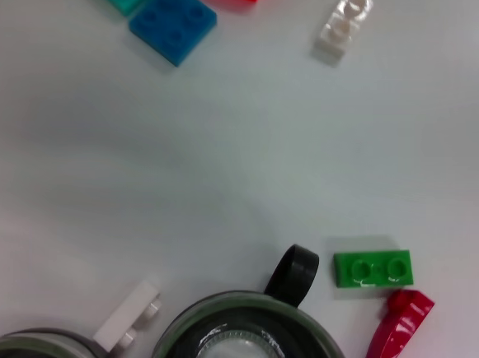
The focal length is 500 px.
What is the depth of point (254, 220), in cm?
23.5
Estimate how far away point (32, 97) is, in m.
0.25
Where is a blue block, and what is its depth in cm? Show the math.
Position in the image: (174, 20)
Opposite edges: (149, 0), (197, 43)
Apparent size = √((197 - 149)² + (43 - 0)²) = 64 px
Real size ≈ 3.2 cm
Depth = focal length × real size / apparent size = 500 × 3.2 / 64 = 25.0 cm
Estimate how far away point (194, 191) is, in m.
0.24
